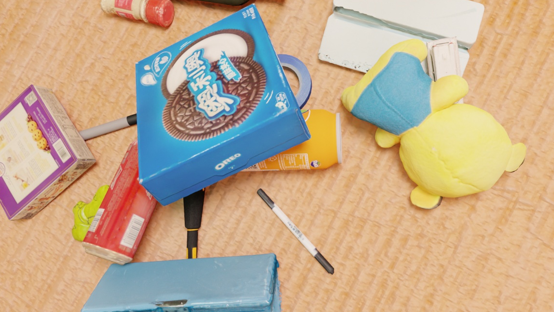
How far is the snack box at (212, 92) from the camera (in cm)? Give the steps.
Edges: (138, 179), (300, 106)
Real size across the view: about 22.9 cm
Size in the image = sqrt((300 - 138)^2 + (179 - 106)^2) = 178 px
Focal length: about 440 px
Depth = focal length * real size / size in the image = 440 * 22.9 / 178 = 56.6 cm
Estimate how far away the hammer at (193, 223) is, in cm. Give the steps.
Edges: (194, 192), (193, 258)
Real size across the view: about 9.2 cm
Size in the image = sqrt((194 - 193)^2 + (258 - 192)^2) = 66 px
Depth = focal length * real size / size in the image = 440 * 9.2 / 66 = 61.3 cm
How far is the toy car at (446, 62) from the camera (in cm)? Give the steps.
Edges: (435, 40), (435, 81)
Real size across the view: about 5.3 cm
Size in the image = 81 - 40 = 41 px
Depth = focal length * real size / size in the image = 440 * 5.3 / 41 = 56.9 cm
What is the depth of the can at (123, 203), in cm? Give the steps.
Edges: (137, 142), (86, 252)
Real size across the view: about 16.3 cm
Size in the image = sqrt((137 - 86)^2 + (252 - 142)^2) = 121 px
Depth = focal length * real size / size in the image = 440 * 16.3 / 121 = 59.3 cm
